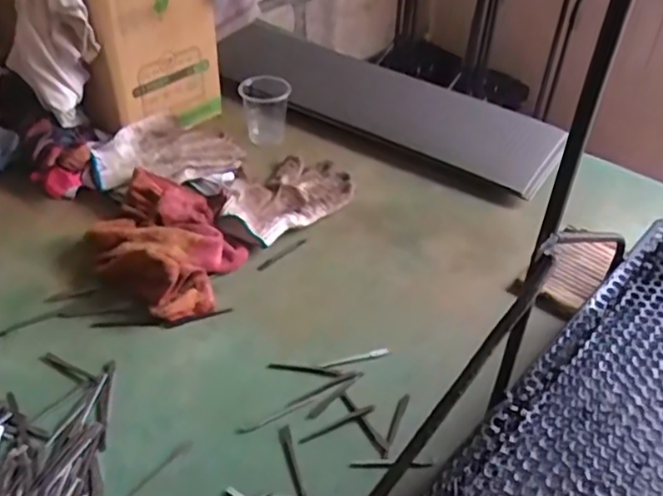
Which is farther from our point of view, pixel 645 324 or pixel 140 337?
pixel 140 337

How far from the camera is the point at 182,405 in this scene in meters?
0.549

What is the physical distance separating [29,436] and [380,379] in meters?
0.297

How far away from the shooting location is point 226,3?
86.4 centimetres

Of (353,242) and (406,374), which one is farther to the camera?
(353,242)

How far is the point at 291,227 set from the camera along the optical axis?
2.397 feet

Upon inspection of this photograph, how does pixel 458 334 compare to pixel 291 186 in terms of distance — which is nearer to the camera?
pixel 458 334

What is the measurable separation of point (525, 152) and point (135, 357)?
68.9 cm

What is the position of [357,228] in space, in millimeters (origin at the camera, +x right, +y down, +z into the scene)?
(31, -23, 748)

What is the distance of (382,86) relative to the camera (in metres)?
1.019

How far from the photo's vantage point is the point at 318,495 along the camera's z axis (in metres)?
0.492

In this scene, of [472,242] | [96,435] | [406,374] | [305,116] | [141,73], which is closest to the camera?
[96,435]

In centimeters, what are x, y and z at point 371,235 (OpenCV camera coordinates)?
(4.6, -1.5, 74.3)

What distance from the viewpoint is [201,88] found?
89.3 cm

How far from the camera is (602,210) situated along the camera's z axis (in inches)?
31.33

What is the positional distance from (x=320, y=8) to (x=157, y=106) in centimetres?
75.8

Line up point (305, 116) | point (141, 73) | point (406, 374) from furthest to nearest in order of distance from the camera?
point (305, 116) > point (141, 73) > point (406, 374)

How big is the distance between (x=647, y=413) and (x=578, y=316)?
0.304 feet

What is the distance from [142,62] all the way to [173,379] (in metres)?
0.424

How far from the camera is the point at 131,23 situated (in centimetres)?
75.8

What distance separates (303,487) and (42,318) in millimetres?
312

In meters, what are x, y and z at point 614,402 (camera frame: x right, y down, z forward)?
(0.212, 0.116, 0.481)

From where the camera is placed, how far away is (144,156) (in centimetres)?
81.6
